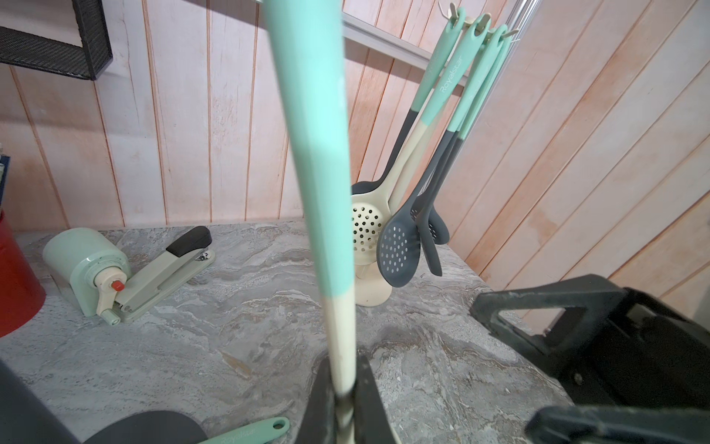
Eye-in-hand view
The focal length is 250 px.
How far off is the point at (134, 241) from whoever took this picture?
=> Somewhere near 0.407 m.
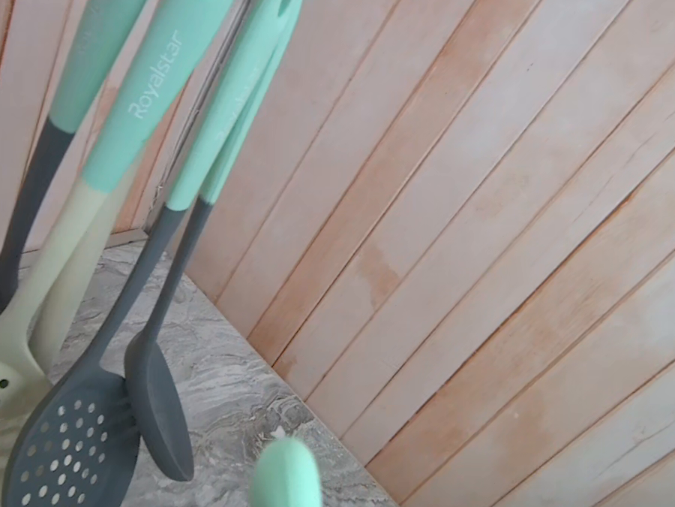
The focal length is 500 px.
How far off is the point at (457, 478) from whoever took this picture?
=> Somewhere near 0.651 m.
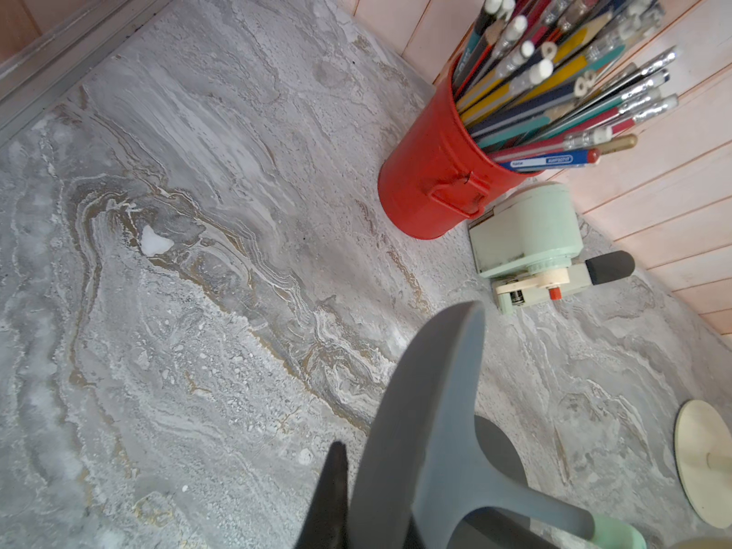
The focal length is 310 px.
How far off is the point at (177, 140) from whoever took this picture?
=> Somewhere near 0.234 m.
